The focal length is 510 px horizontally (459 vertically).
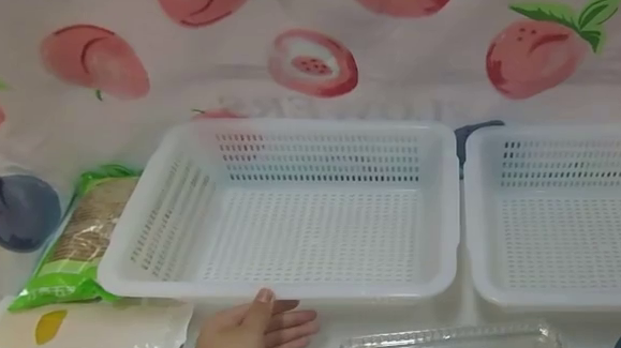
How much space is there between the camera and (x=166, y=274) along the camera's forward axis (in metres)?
0.631

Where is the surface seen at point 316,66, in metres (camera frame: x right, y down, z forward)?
(0.009, -0.128, 0.600)

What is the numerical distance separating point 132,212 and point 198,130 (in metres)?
0.147

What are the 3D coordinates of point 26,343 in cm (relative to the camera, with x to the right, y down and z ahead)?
(-29.2, 20.4, 62.5)

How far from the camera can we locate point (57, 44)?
24.36 inches

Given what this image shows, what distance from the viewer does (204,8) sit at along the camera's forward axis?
0.532 metres

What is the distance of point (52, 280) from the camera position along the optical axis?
2.167ft

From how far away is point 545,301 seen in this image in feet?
1.733

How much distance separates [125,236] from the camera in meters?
0.595

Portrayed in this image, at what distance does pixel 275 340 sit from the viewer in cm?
50.3

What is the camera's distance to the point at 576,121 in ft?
1.906

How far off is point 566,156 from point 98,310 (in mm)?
579

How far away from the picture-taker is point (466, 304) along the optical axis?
55.4 cm

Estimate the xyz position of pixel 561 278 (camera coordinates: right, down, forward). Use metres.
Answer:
(0.288, 0.133, 0.546)

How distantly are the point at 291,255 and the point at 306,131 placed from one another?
0.173 m
